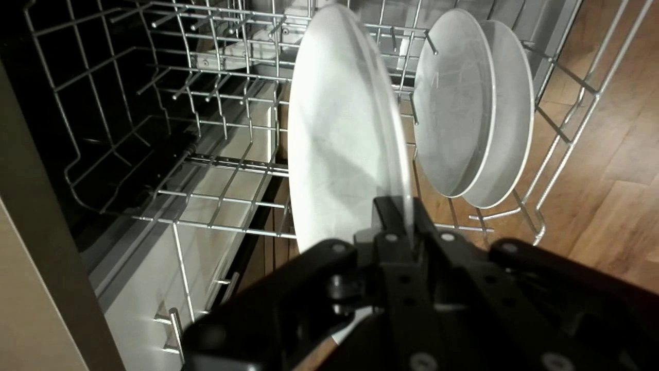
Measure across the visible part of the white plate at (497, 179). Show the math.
Physical span ≈ 16.6 cm
Opposite edges: (494, 205), (511, 30)
Span in the image = √((511 − 494)² + (205 − 30)²) = 176 px
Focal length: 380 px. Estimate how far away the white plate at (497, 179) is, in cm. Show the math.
Depth = focal length × physical span / span in the image = 380 × 16.6 / 176 = 35.8 cm
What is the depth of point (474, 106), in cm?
36.1
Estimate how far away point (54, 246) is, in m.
0.321
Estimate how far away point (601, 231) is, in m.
1.390
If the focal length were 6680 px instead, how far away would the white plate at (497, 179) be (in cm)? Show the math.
Depth = focal length × physical span / span in the image = 6680 × 16.6 / 176 = 630.0 cm
